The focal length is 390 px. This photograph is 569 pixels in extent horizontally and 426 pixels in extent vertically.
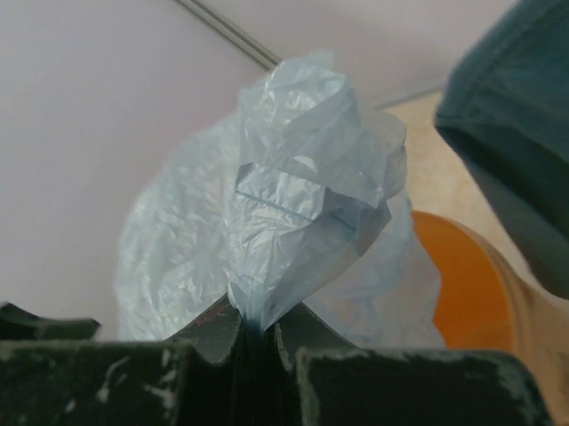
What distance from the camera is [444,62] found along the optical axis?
72.8 centimetres

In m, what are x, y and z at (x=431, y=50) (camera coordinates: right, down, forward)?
(0.270, -0.300, 0.714)

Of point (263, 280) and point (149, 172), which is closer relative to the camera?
point (263, 280)

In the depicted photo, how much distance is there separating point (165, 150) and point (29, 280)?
341 millimetres

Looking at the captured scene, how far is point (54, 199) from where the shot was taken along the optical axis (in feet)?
2.18

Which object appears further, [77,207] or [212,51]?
[212,51]

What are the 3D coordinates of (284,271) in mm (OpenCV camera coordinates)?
(0, 14, 91)

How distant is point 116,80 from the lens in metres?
0.72

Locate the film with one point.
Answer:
[294, 213]

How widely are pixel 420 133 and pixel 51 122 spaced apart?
26.85 inches

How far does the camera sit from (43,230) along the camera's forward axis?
0.65m

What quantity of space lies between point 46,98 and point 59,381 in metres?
0.78

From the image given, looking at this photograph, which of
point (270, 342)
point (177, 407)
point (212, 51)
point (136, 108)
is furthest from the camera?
point (212, 51)

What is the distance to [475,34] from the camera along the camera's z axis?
2.129ft

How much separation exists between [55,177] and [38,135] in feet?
0.25

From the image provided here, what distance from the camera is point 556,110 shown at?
155 mm

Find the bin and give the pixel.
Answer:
(472, 284)

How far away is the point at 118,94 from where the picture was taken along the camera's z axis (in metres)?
0.73

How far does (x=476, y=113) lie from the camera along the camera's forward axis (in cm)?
17.3
